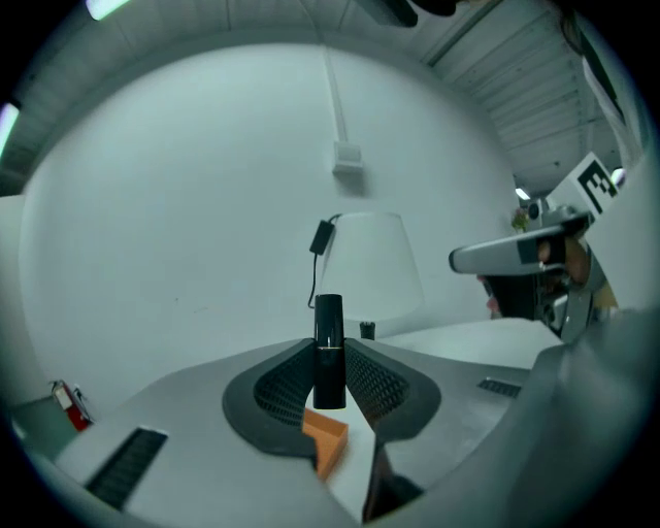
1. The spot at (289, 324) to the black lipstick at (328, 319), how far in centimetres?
Around 34.8 cm
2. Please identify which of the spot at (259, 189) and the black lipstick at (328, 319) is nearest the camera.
The black lipstick at (328, 319)
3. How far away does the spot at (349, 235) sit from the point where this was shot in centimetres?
Around 25.4 cm
